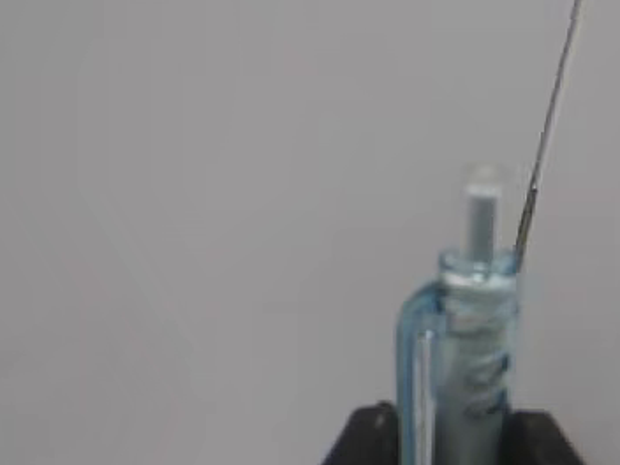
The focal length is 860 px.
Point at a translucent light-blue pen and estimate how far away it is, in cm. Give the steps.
Position in the image: (462, 434)
Opposite edges: (400, 429), (501, 436)
Apparent size = √((501 - 400)² + (436 - 429)²) = 101 px
Real size ≈ 1.3 cm
Depth = focal length · real size / apparent size = 860 · 1.3 / 101 = 11.1 cm
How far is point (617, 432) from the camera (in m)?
0.474
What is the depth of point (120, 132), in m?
0.275
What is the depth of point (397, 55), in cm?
31.5
